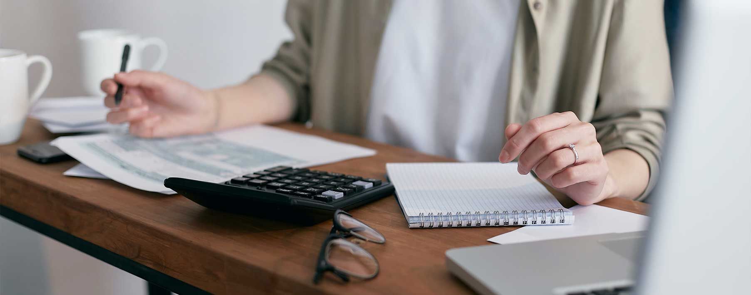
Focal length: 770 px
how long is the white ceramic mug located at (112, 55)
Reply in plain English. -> Based on the photo, the length of the white ceramic mug located at (112, 55) is estimated at 11.6 cm.
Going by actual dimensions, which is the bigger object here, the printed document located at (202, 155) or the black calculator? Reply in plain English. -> Of the printed document located at (202, 155) and the black calculator, the one you would call bigger is the printed document.
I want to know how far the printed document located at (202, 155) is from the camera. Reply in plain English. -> Relative to the camera, the printed document located at (202, 155) sits at a depth of 79.2 cm.
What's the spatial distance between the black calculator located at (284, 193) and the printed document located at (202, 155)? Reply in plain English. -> Going straight from the black calculator located at (284, 193) to the printed document located at (202, 155) covers 21.7 cm.
